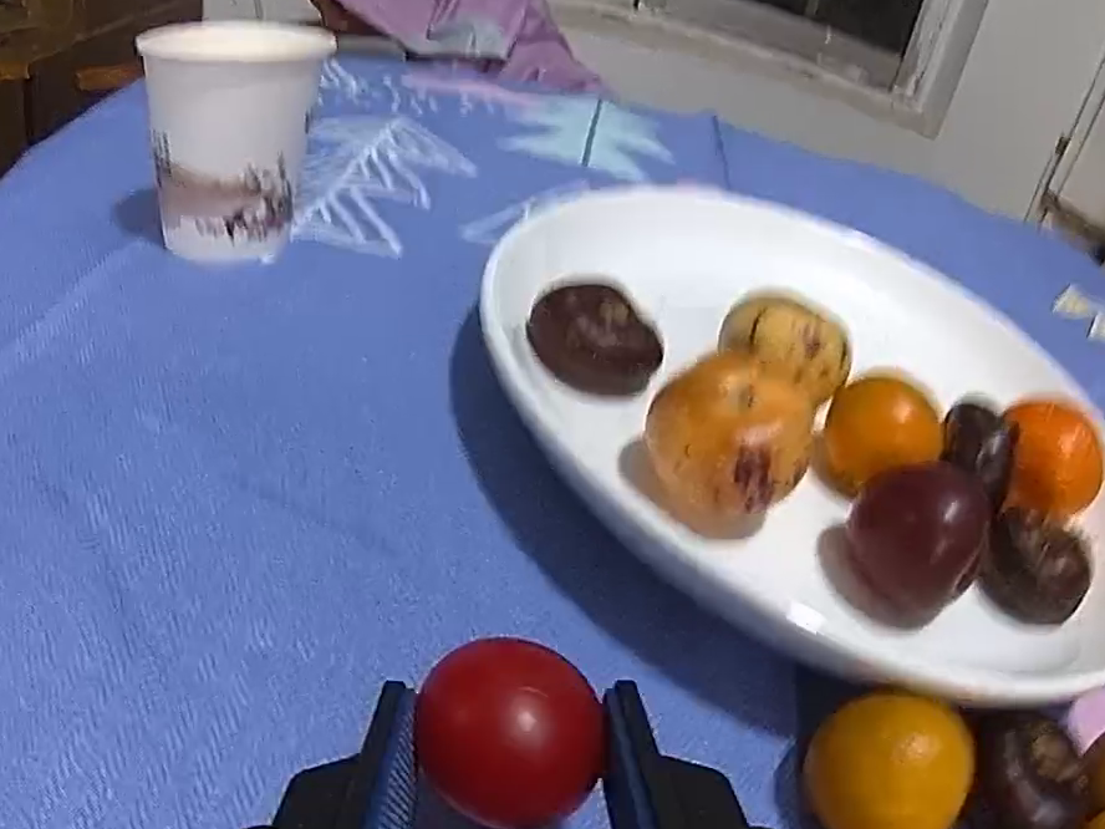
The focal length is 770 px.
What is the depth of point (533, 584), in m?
0.186
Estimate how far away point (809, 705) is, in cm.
17.4
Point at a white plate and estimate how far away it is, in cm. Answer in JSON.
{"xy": [680, 250], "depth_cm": 29.8}
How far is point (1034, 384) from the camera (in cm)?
27.1
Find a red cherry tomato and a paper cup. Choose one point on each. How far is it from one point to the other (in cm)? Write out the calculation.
Red cherry tomato: pixel (507, 722), depth ≈ 10.8 cm
Paper cup: pixel (230, 93), depth ≈ 21.6 cm
Difference in the image plane ≈ 19.5 cm
Depth difference = 21.6 - 10.8 = 10.8 cm
Distance = √(difference in the image plane² + depth difference²) = √(19.5² + 10.8²) = 22.3 cm
